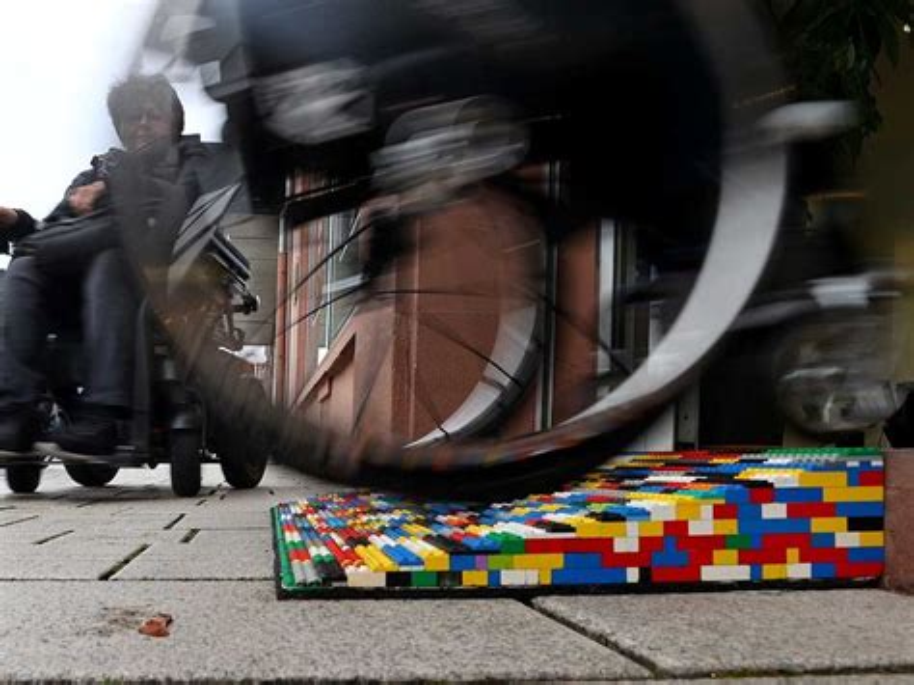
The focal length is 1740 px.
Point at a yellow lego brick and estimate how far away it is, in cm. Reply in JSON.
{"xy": [855, 494], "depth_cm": 90.0}
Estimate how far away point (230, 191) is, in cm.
79.6
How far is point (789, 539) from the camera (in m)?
0.904
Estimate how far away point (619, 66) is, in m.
0.802
